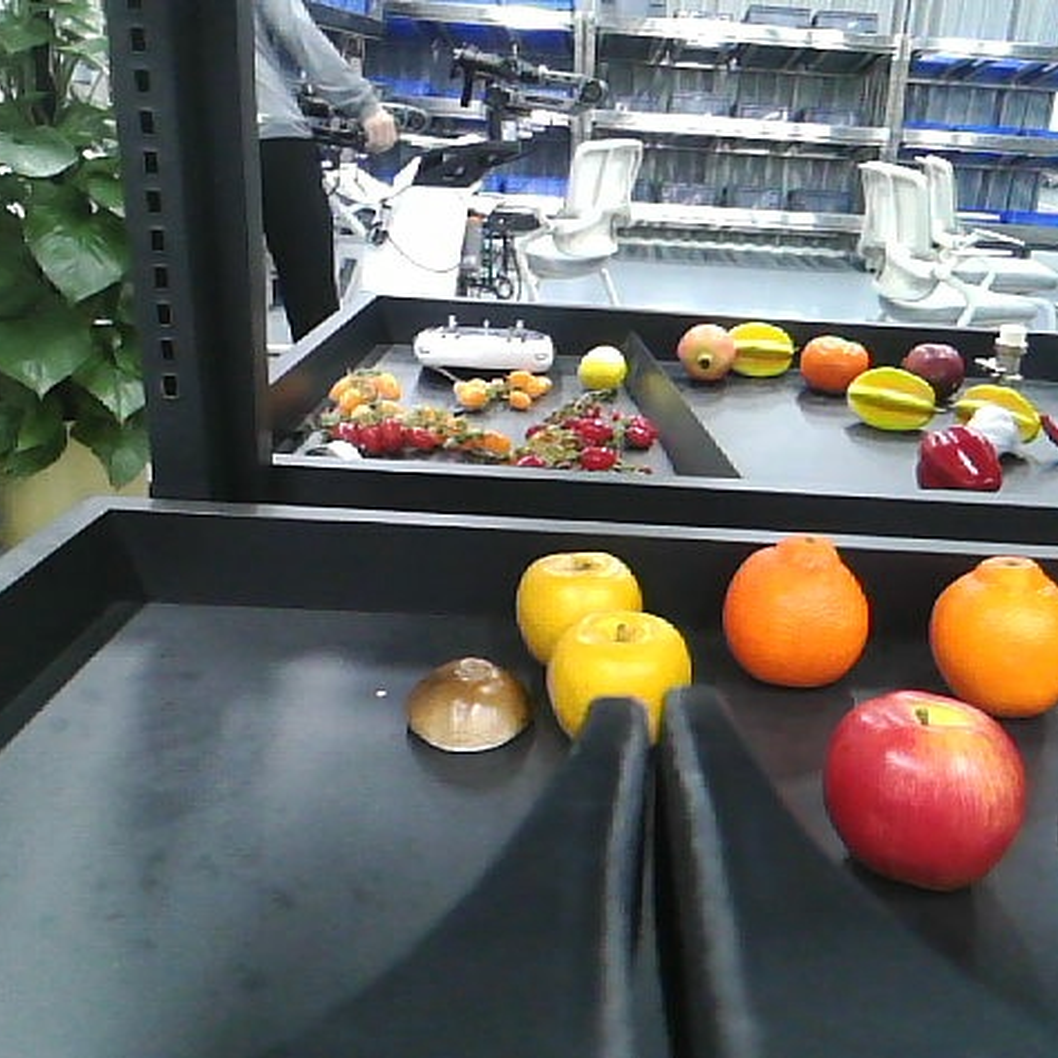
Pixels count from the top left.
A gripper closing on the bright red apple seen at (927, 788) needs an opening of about 9 centimeters.
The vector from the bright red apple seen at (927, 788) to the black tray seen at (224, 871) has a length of 32 centimeters.
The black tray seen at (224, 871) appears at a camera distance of 51 centimeters.
